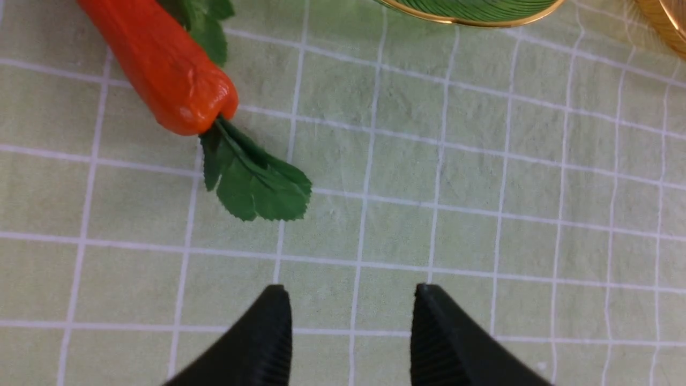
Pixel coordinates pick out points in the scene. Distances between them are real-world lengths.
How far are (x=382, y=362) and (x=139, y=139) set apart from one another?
18.2cm

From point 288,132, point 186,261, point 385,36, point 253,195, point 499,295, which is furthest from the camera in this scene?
point 499,295

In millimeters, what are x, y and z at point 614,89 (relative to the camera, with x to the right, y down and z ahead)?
(198, -80, 357)

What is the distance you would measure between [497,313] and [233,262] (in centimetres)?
17.2

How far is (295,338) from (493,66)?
0.212 meters

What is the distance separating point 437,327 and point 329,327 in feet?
0.619

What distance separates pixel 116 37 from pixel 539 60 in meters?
0.263

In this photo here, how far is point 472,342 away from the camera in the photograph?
0.285ft

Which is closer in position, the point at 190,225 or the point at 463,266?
the point at 190,225

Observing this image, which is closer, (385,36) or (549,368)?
(385,36)

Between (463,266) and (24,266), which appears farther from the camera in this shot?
(463,266)

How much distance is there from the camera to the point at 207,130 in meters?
0.234

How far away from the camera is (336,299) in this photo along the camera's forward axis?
27.6 centimetres

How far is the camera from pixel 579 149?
1.126 ft

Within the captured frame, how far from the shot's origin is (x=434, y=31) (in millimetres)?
303

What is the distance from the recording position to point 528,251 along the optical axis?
1.065ft

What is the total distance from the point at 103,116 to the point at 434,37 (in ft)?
0.640

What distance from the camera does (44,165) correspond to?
8.98 inches

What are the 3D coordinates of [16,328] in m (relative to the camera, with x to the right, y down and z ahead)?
(-0.149, 0.059, 0.221)

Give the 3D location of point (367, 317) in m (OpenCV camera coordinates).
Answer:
(0.013, 0.069, 0.282)

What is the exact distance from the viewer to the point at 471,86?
1.029 feet

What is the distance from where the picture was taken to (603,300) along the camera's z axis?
0.345 m

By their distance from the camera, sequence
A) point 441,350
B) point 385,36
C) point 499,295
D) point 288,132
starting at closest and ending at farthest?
point 441,350
point 288,132
point 385,36
point 499,295
